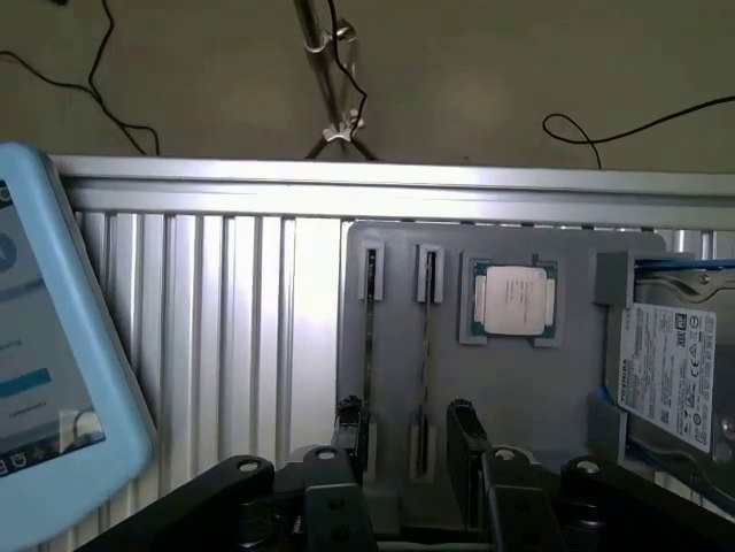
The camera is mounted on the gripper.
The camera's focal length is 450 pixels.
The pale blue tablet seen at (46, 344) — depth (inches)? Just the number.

10

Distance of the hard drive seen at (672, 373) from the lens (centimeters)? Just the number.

22

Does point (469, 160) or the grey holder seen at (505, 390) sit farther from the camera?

point (469, 160)

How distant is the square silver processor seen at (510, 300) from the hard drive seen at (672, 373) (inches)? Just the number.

4

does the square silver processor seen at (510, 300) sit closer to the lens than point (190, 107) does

Yes

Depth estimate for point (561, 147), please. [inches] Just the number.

44

